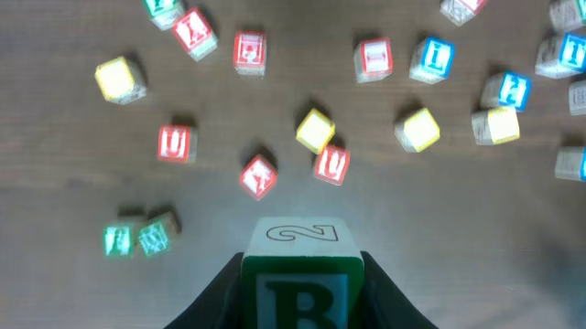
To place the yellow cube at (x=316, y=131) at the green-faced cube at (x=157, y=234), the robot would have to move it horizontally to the left in the image.
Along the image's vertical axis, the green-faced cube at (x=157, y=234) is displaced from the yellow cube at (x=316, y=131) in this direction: down.
